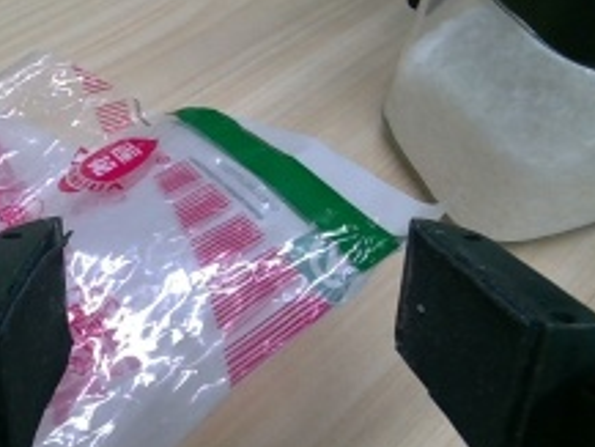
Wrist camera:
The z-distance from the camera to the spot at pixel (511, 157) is 17.6 centimeters.
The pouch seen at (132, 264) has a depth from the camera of 13.7 centimeters.
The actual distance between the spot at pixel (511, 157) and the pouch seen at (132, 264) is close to 10.8 centimeters.
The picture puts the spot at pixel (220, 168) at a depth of 15.6 centimeters.
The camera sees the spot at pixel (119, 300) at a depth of 13.2 centimeters.
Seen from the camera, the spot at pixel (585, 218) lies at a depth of 19.4 centimeters.
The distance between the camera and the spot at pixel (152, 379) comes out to 12.2 centimeters.
